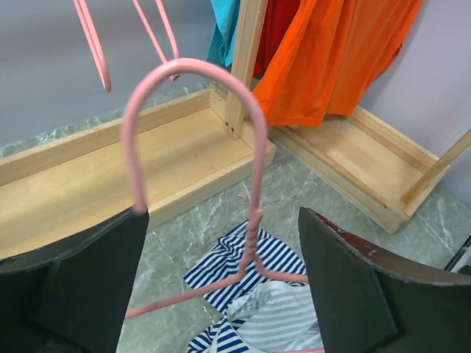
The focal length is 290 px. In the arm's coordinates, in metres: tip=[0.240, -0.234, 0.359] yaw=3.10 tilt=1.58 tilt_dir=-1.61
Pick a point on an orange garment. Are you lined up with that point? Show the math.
Orange garment: pixel (339, 43)
Where the gripper would land if it went straight down: (195, 340)
Gap right in the picture ≈ 0.175 m
Gap up in the picture ≈ 0.364 m
Picture right, in the arm's axes = (cos(yaw), sin(yaw)) = (cos(3.10), sin(3.10)) = (-0.999, 0.042)
Picture up, in the arm's axes = (-sin(yaw), cos(yaw)) = (-0.042, -0.999)
Move = gap right · picture right + gap up · picture up = 0.175 · (-0.999, 0.042) + 0.364 · (-0.042, -0.999) = (-0.190, -0.356) m
Target = tip + move = (0.240, -0.234) + (-0.190, -0.356) = (0.050, -0.590) m
Distance to move = √((-0.190)² + (-0.356)²) = 0.404 m
Lined up (within 0.02 m)? 0.404 ≥ 0.02, so no
